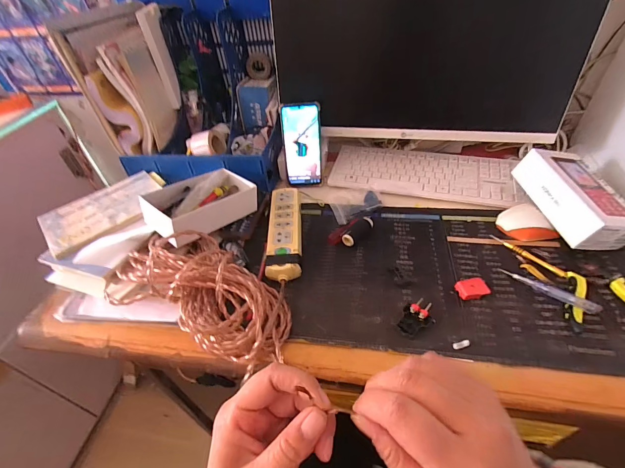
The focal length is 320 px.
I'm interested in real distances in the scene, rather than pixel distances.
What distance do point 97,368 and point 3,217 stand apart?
0.56 meters

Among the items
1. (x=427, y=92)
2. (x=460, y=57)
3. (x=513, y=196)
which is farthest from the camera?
(x=427, y=92)

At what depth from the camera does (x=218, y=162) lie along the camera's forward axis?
625mm

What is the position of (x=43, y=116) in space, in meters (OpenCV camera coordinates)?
(-0.720, -0.315, 0.853)

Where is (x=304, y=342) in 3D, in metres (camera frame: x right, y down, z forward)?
(-0.010, 0.146, 0.427)

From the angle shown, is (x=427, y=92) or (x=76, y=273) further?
(x=427, y=92)

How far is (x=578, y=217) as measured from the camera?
46.3 centimetres

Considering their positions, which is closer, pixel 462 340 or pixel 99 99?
pixel 462 340

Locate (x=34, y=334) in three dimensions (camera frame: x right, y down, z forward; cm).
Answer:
(-41.2, 15.0, 47.2)

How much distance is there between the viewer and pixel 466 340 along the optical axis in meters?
0.41

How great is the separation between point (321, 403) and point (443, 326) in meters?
0.28

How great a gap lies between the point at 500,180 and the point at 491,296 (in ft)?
0.88

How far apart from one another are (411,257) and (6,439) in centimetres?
112.4

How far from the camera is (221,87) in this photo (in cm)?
72.7

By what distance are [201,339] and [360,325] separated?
211 millimetres

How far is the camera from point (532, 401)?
36.0 centimetres

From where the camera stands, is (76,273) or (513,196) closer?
(76,273)

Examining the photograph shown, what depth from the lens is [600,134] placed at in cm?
58.7

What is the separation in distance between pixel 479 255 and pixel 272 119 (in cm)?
46.6

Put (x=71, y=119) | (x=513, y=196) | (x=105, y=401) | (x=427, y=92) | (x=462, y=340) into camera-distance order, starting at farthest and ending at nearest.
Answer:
(x=105, y=401), (x=71, y=119), (x=427, y=92), (x=513, y=196), (x=462, y=340)

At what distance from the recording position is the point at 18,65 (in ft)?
2.74

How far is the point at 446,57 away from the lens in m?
0.73

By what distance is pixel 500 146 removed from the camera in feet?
2.32
